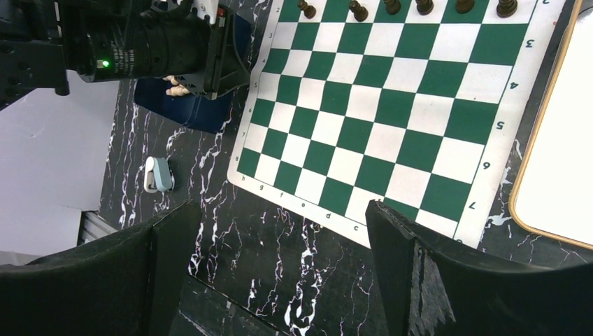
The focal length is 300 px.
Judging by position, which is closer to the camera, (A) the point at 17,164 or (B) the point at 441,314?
(B) the point at 441,314

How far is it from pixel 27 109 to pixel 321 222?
0.66m

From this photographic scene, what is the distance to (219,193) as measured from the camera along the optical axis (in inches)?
18.57

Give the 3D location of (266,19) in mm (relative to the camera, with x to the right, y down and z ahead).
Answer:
(-46, -223, 444)

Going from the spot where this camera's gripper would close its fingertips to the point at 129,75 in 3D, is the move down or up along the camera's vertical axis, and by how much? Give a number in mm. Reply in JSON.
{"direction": "up", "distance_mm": 104}

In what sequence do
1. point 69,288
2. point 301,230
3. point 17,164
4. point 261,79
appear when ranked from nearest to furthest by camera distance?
point 69,288 → point 301,230 → point 261,79 → point 17,164

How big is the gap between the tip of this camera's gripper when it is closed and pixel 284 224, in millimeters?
251

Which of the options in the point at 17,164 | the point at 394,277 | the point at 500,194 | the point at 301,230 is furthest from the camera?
the point at 17,164

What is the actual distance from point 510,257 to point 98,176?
0.84 m

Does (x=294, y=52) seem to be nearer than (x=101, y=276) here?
No

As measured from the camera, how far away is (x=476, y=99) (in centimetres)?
27.8

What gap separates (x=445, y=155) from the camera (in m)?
0.29

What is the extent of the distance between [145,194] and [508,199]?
1.935 ft

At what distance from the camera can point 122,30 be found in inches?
9.87

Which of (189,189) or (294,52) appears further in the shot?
(189,189)

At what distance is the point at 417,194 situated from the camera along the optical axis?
0.30 meters

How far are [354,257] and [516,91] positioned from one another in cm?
22.1

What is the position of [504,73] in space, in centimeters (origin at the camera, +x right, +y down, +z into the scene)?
(18.4, -8.7, 26.7)

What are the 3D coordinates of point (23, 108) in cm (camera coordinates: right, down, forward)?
(-55.7, -12.8, 61.0)

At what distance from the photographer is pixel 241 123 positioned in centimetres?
45.3

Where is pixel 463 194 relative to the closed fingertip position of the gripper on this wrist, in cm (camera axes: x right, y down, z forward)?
(16.2, 0.4, 12.9)

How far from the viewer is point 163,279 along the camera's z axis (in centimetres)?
10.9

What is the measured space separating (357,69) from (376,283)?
9.37 inches

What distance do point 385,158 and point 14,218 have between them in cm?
77.6

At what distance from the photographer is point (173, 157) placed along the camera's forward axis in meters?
0.55

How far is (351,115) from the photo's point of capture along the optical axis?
350 millimetres

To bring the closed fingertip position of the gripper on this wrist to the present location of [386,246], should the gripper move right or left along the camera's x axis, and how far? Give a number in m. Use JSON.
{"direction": "right", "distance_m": 0.042}
